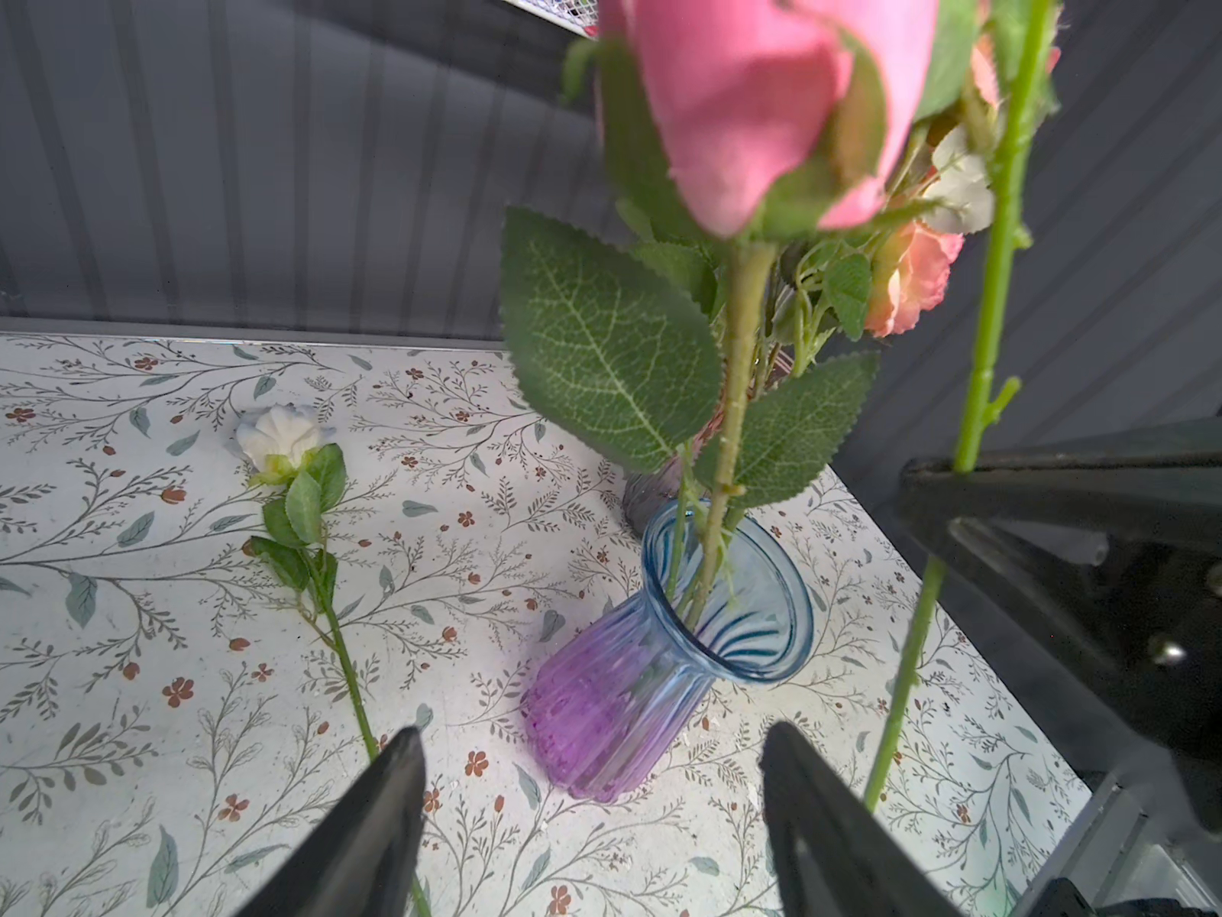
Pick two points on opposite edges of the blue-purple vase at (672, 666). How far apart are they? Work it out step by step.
True size: about 21.7 cm
Edge pixels: (580, 799), (766, 532)
Size in pixels = sqrt((766 - 580)^2 + (799 - 532)^2) = 325 px
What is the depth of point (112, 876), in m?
0.27
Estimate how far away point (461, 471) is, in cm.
53.1
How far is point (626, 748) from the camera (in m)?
0.32
